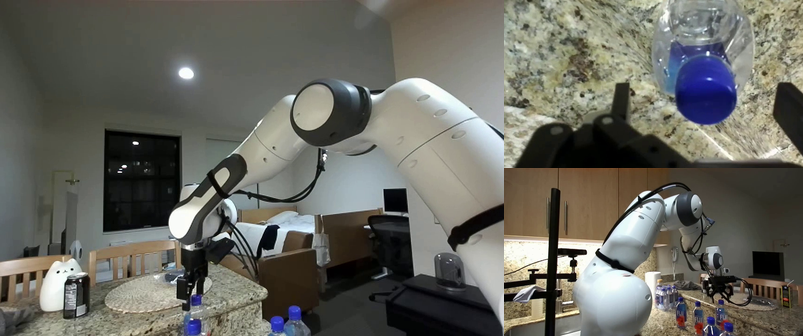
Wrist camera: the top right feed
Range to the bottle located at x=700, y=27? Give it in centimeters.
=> That's 18.2 cm.
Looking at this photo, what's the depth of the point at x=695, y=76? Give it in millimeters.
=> It's 142 mm away.
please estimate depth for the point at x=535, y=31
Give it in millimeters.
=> Around 205 mm.
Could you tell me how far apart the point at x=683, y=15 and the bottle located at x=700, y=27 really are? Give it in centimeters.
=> About 1.7 cm apart.
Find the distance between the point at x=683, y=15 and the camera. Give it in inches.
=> Roughly 7.5 in.
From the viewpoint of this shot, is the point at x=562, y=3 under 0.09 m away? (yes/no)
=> No.
